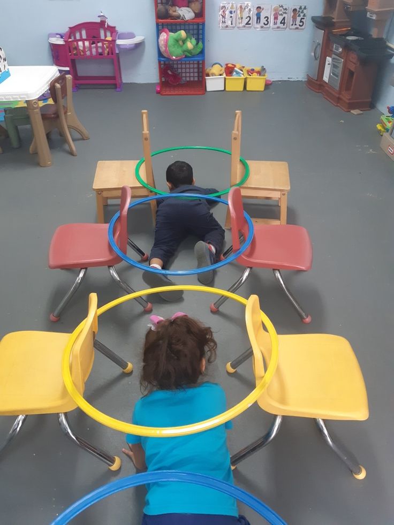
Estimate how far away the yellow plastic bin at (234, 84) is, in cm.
536.3
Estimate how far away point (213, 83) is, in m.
5.36
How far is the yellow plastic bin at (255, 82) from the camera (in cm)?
537.1
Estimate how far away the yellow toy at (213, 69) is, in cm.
537.1
